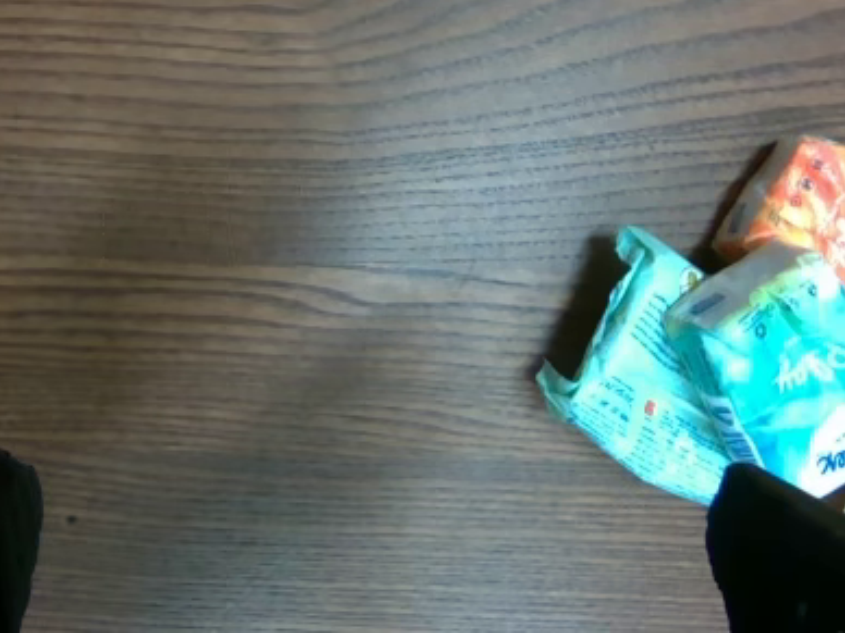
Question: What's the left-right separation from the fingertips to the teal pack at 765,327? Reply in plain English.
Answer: Measured sideways from the fingers, the position of the teal pack at 765,327 is 12.4 centimeters to the right.

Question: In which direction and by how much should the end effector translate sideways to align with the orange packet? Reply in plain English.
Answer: The side offset from the fingertips to the orange packet works out to 16.3 centimeters to the right.

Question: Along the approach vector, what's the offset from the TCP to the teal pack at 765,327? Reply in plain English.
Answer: Looking down the gripper's axis, the fingertips are behind the teal pack at 765,327 by 11.5 centimeters.

